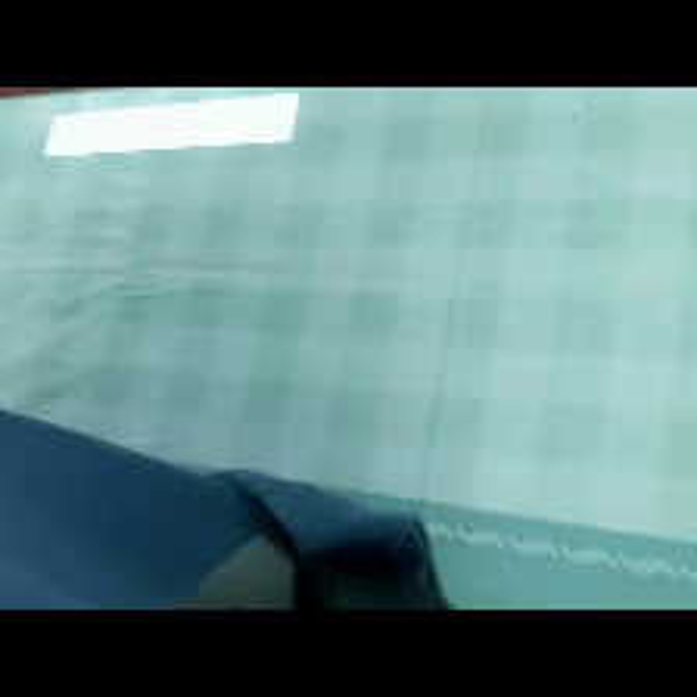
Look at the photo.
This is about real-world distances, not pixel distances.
<question>What's the as-the-crow-flies distance from point <135, 225> to point <518, 549>?</question>
<answer>Roughly 45.7 cm.</answer>
<question>What's the as-the-crow-flies distance from point <45, 150> to point <502, 241>?</question>
<answer>Roughly 50.0 cm.</answer>
<question>What's the as-the-crow-flies distance from point <259, 378> to point <499, 278>?</question>
<answer>Roughly 20.7 cm.</answer>
<question>Are the camera and point <502, 241> more than 96 cm apart? Reply YES or NO.</question>
<answer>NO.</answer>
<question>Depth of point <518, 549> from the viewer?</question>
<answer>I'd estimate 48.3 cm.</answer>
<question>What's the distance from my viewpoint to point <499, 278>?</question>
<answer>The camera is 53.7 cm from point <499, 278>.</answer>
